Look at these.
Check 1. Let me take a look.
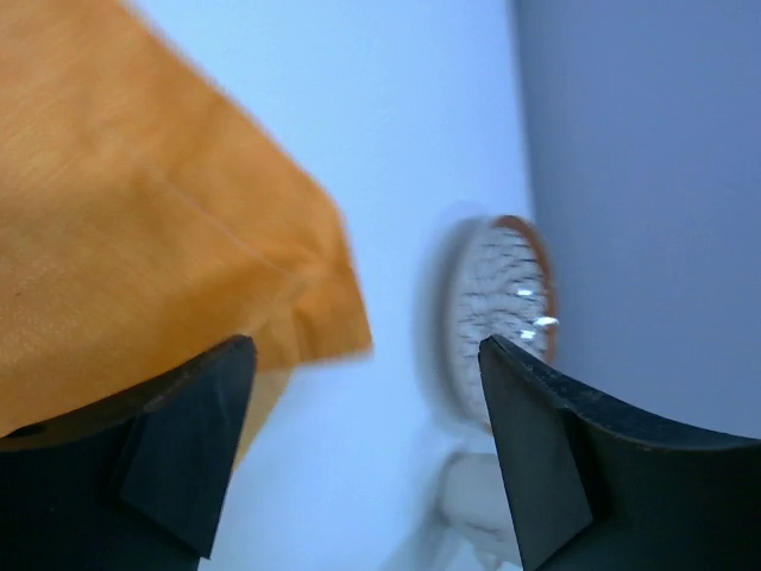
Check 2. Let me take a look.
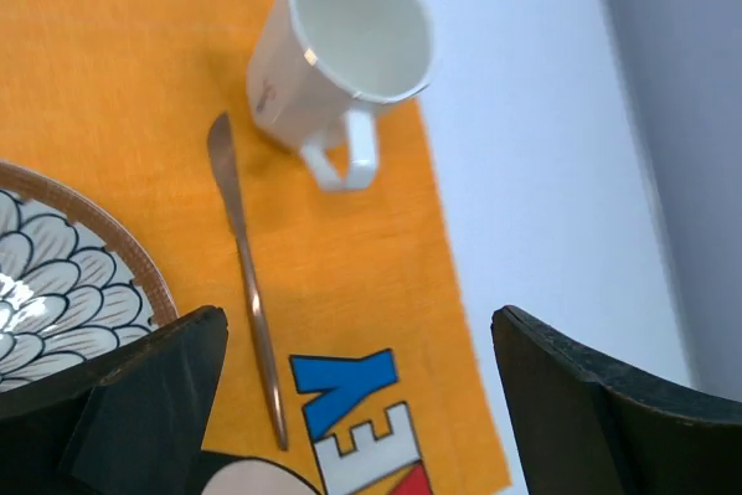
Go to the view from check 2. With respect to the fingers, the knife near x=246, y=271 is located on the left.
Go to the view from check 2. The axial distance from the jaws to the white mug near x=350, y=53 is 178 mm.
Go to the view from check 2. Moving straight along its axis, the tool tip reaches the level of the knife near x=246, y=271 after 101 mm.
